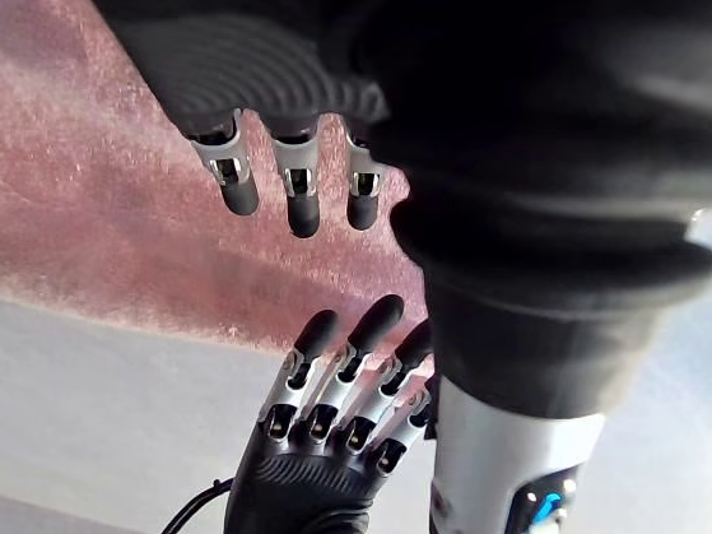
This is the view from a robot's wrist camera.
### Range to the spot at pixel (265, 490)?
182 mm

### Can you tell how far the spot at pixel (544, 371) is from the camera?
74 mm

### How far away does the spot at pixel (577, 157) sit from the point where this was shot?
46 mm

